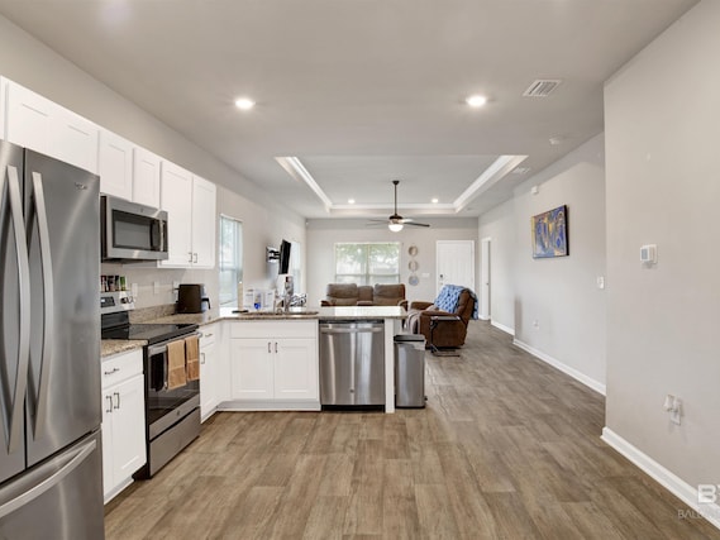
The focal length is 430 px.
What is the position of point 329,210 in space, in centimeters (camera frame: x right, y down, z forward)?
(-73, -145, 1043)

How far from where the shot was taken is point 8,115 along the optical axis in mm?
1997

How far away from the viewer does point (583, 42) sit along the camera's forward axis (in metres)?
2.54

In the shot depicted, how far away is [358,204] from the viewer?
10322 mm

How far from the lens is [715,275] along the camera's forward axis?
2048 millimetres

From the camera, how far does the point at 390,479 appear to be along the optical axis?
2600mm

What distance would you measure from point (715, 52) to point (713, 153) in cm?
50

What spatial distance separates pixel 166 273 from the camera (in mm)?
4008

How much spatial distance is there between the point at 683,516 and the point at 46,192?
3251mm

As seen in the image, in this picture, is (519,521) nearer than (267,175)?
Yes

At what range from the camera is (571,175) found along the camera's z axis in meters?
4.87

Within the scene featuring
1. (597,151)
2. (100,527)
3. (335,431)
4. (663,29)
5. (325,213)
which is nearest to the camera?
(100,527)

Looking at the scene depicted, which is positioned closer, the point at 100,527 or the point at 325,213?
the point at 100,527

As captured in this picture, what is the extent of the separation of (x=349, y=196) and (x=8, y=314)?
796 centimetres

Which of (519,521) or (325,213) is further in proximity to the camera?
(325,213)

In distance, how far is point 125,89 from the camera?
3.27 m

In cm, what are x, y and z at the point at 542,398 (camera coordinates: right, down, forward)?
(178, 126, 409)

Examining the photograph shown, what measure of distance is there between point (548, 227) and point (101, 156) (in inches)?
194

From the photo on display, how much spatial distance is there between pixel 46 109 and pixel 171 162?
5.16 ft

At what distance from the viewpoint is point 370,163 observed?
6312mm

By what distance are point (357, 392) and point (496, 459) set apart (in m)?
1.41

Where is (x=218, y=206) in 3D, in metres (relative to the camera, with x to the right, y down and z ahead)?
(-1.72, -0.77, 5.28)

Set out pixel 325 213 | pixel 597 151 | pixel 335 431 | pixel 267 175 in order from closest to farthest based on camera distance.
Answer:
pixel 335 431 → pixel 597 151 → pixel 267 175 → pixel 325 213
